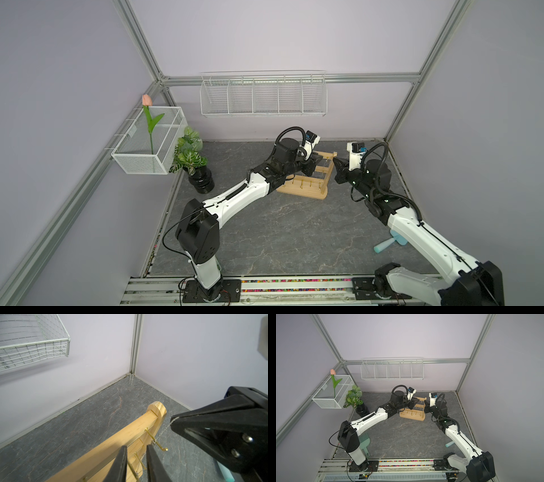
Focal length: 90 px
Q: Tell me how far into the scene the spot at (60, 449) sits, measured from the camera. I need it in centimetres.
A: 32.4 cm
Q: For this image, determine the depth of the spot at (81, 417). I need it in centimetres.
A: 41.4 cm
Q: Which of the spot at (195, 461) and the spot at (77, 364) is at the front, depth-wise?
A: The spot at (195, 461)
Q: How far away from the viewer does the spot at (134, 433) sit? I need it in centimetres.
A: 11.5 cm
